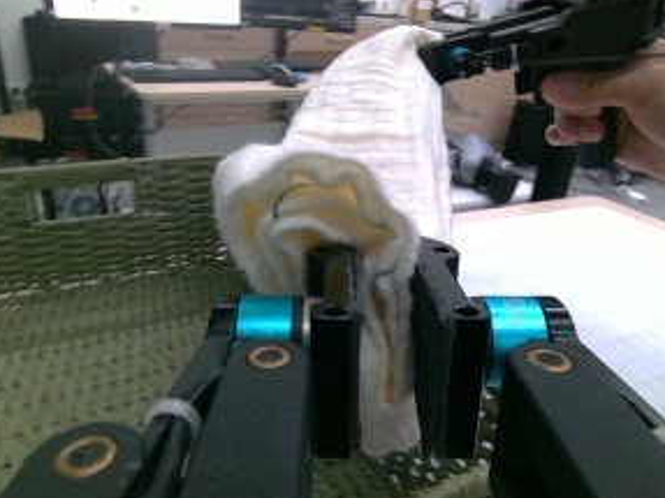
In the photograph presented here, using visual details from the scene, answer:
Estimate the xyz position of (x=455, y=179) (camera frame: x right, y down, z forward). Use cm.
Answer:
(66.5, -37.7, 273.9)

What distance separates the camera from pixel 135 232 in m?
0.456

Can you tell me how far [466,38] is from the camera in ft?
0.963

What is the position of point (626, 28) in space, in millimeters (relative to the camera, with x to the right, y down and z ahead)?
(159, -119, 272)

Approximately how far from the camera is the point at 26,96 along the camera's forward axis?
2.456m

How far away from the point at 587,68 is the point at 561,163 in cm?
140.6

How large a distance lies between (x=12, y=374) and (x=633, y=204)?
10.232ft

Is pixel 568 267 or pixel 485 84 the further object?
pixel 485 84

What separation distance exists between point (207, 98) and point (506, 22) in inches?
53.36

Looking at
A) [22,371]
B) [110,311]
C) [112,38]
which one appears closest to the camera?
[22,371]

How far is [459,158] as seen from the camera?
2.718m

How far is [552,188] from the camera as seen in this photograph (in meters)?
1.602

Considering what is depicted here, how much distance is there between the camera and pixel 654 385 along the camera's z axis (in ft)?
1.318

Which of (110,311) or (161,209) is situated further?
(161,209)

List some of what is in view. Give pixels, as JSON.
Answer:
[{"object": "towel", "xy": [364, 151]}]

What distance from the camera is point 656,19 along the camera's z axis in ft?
0.914

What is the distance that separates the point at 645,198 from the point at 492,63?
316.0cm

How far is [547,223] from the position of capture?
0.706m
